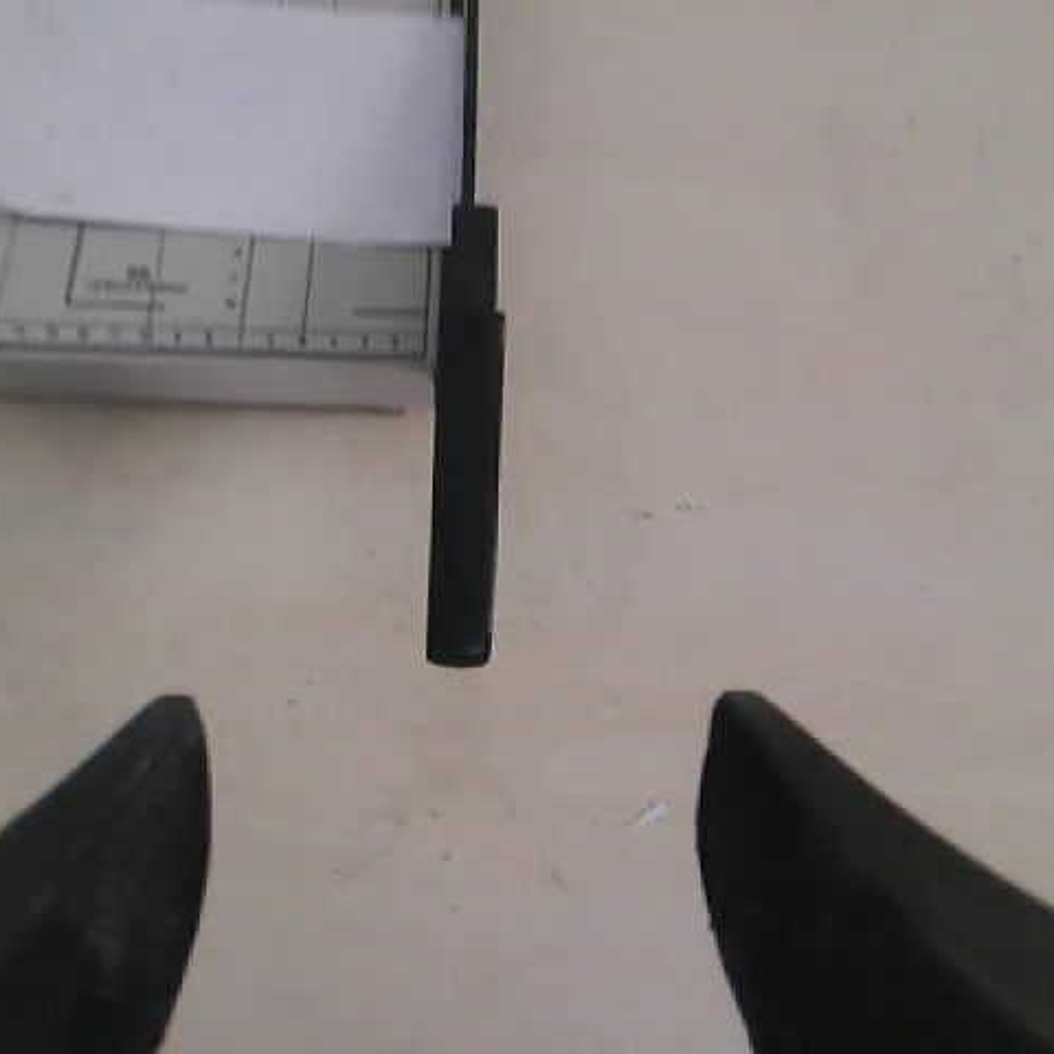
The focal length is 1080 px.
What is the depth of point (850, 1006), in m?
0.083
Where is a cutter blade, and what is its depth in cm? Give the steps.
Pixel: (464, 473)
Opposite edges: (438, 333), (504, 335)
Apparent size = √((504 − 438)² + (335 − 333)²) = 66 px
Real size ≈ 1.9 cm
Distance = focal length × real size / apparent size = 1080 × 1.9 / 66 = 31.1 cm
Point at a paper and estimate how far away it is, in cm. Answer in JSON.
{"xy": [135, 121], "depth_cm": 39.1}
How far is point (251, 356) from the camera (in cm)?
35.0
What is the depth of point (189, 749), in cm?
10.8
